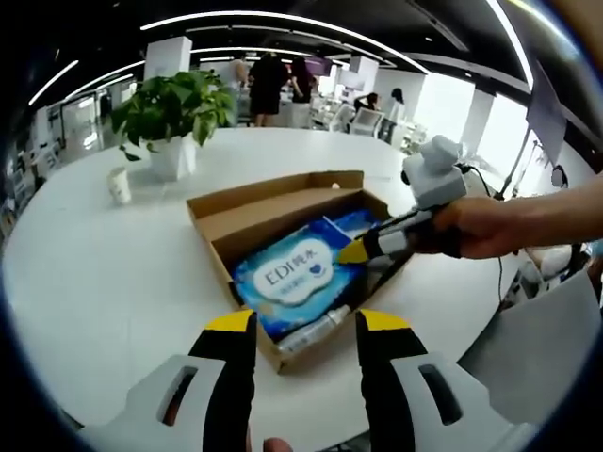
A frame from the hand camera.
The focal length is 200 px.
Point (328,101) sits 3987 mm from the camera.
Point (369,214) sits 361 mm from the camera.
Point (192,149) appears at a camera distance of 469 mm.
Looking through the camera, point (387,193) is about 585 mm away.
